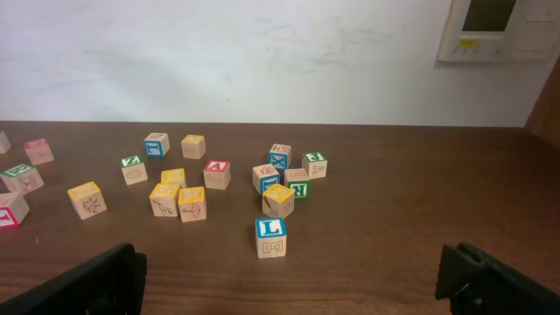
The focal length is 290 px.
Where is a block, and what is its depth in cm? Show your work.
Location: (271, 227)
Endpoints: (270, 218), (272, 257)
Span in the image = √((272 - 270)² + (257 - 218)²) = 39 px
Real span ≈ 4.1 cm
Distance = focal length × real span / span in the image = 290 × 4.1 / 39 = 30.5 cm
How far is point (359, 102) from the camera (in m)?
0.614
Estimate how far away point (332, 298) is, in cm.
26.7
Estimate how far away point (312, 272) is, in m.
0.292
